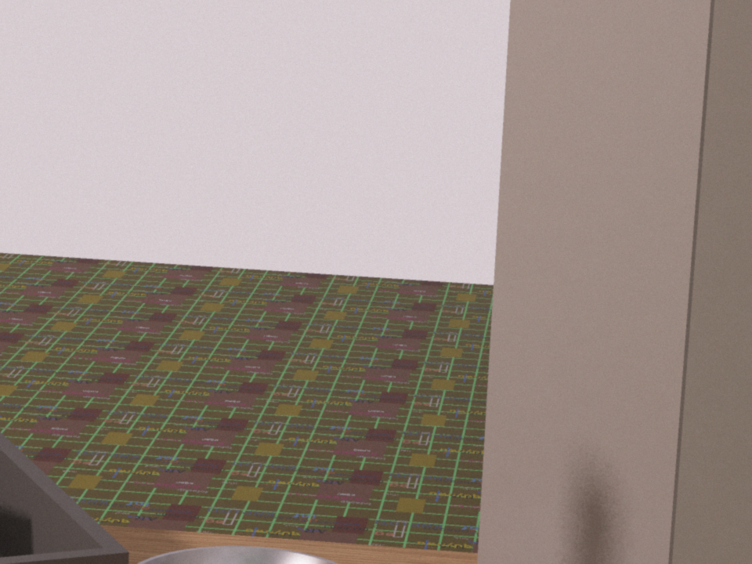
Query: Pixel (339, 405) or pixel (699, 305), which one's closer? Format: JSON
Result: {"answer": "pixel (699, 305)"}
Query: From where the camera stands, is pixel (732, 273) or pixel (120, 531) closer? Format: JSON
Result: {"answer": "pixel (732, 273)"}
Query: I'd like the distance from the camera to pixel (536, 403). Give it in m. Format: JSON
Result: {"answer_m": 1.43}
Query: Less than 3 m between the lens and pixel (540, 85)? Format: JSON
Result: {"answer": true}
